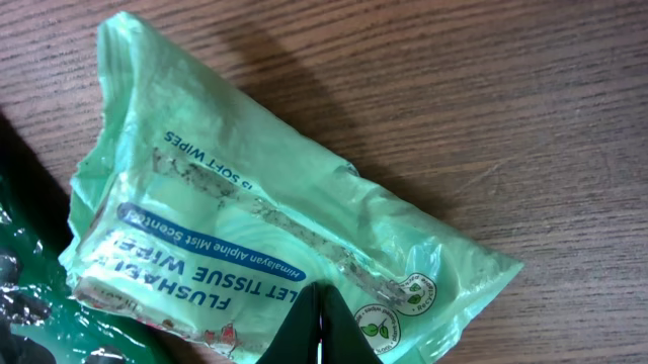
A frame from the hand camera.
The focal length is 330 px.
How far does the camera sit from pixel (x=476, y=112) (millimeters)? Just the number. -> 103
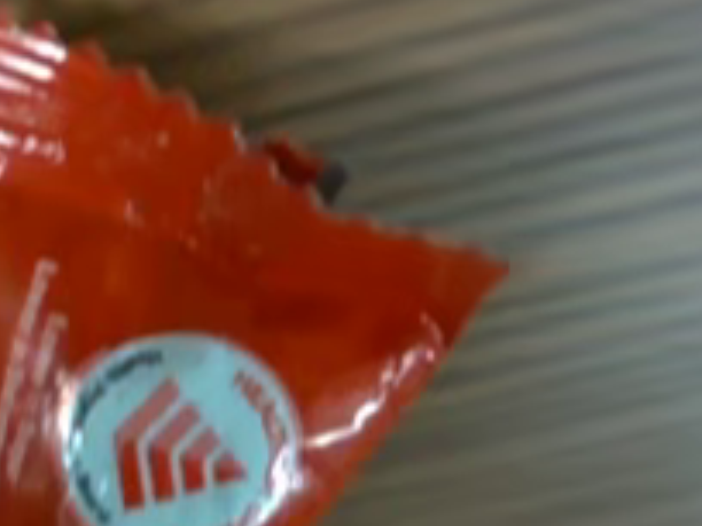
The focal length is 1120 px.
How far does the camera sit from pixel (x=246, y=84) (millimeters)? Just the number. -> 75
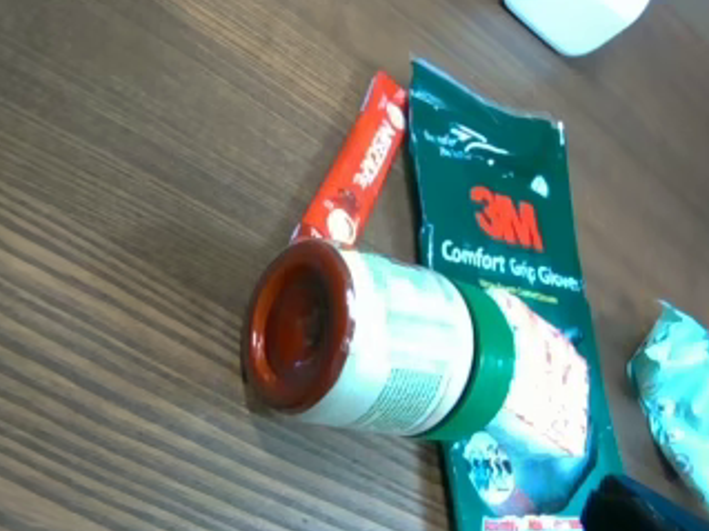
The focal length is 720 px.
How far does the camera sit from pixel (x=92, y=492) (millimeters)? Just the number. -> 227
